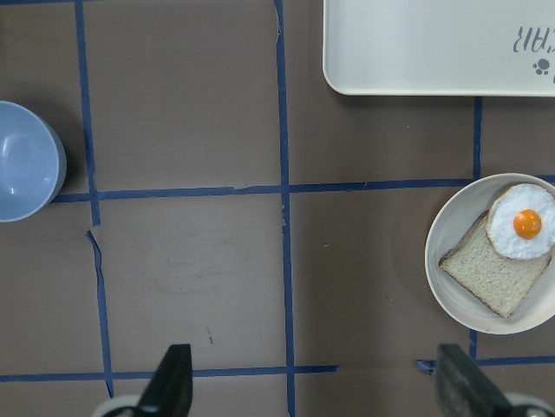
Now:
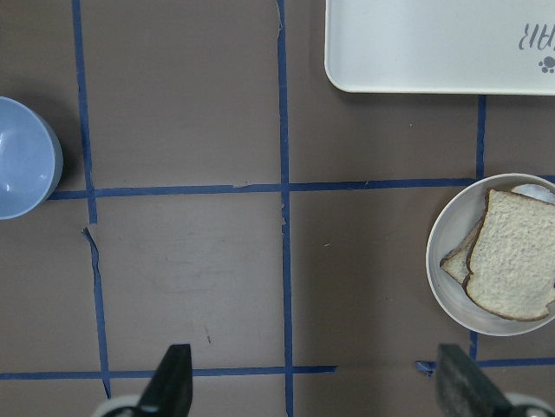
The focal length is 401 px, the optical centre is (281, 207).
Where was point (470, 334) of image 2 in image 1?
[469, 332]
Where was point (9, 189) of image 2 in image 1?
[13, 192]
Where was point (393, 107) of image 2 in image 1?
[390, 109]
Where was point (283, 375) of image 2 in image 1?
[284, 375]
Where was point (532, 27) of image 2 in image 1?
[525, 30]
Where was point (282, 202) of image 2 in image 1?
[282, 204]
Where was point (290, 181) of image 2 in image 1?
[290, 182]
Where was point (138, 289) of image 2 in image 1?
[140, 291]
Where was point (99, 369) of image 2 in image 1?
[102, 370]
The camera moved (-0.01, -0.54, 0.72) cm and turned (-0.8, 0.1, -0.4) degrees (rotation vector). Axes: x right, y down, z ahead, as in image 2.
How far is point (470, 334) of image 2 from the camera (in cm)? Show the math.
In image 1: (469, 332)
Lens distortion: small
With the camera's turn undone = (469, 332) rotated by (0.8, -0.1, 0.4) degrees = (466, 327)
Disparity in y = 327 - 334 = -7 px, too small to triangulate
Estimated depth ~ 52.3 cm
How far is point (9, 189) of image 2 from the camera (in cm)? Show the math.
In image 1: (13, 192)
Lens distortion: small
With the camera's turn undone = (13, 192) rotated by (0.8, -0.1, 0.4) degrees = (12, 184)
Disparity in y = 184 - 189 = -5 px, too small to triangulate
Estimated depth ~ 48.7 cm
